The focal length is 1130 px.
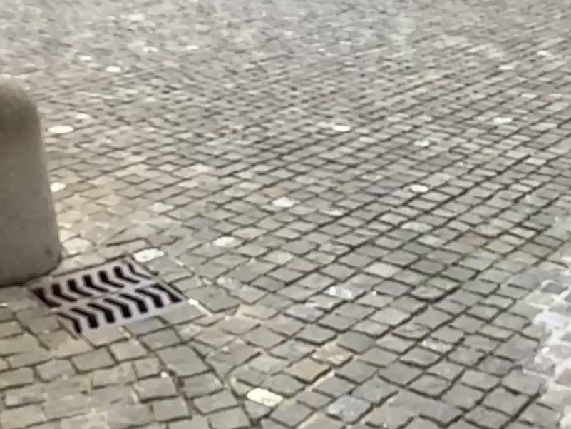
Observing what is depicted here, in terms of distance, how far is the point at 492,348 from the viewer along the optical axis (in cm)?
335

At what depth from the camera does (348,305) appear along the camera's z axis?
3648 mm

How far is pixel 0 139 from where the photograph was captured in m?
3.84

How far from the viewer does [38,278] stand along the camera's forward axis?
12.9 ft

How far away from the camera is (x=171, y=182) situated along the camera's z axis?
15.8 feet

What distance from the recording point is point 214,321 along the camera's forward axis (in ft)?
11.6
